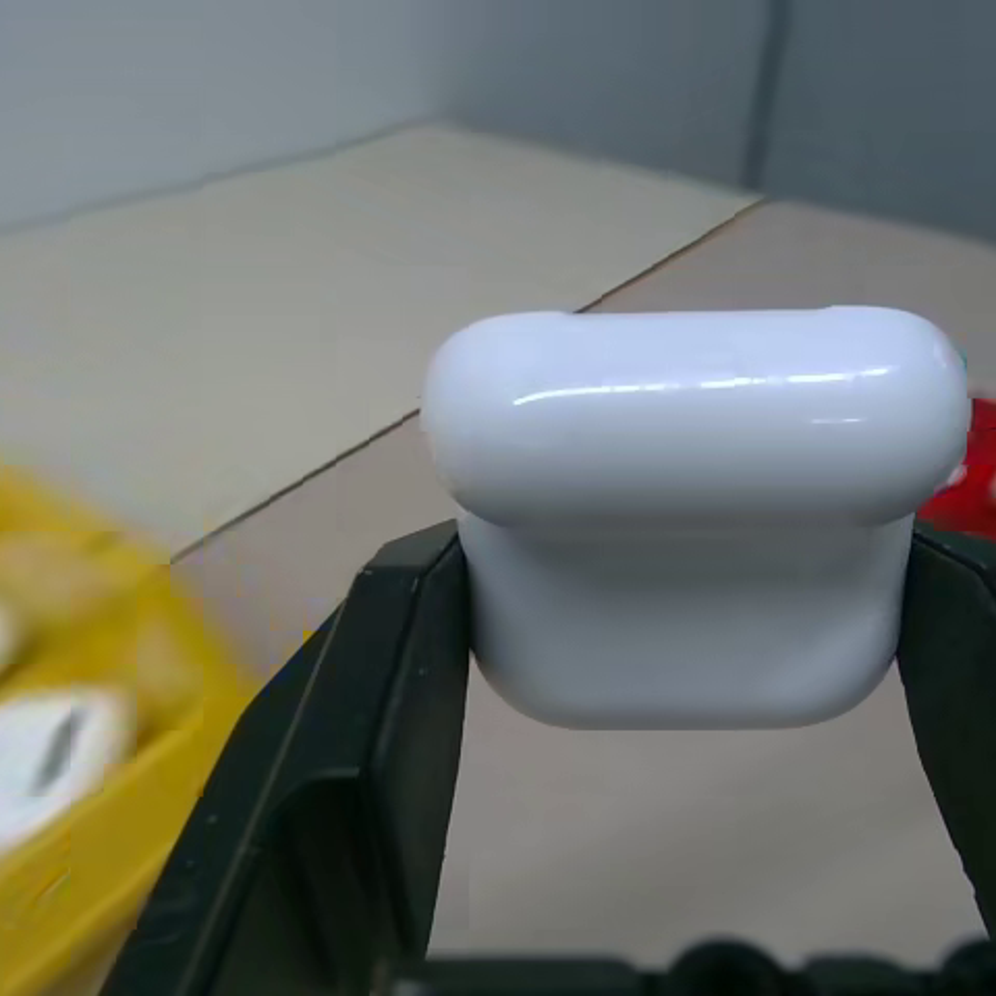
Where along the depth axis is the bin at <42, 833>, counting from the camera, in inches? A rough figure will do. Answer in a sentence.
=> Measured from the camera, the bin at <42, 833> is 6 inches away.
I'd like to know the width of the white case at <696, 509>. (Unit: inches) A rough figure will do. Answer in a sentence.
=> For the white case at <696, 509>, the width is 2 inches.
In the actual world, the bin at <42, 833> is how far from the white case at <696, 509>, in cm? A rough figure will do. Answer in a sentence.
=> From the bin at <42, 833> to the white case at <696, 509> it is 16 centimetres.
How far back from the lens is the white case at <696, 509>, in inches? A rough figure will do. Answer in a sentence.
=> The white case at <696, 509> sits 3 inches from the camera.
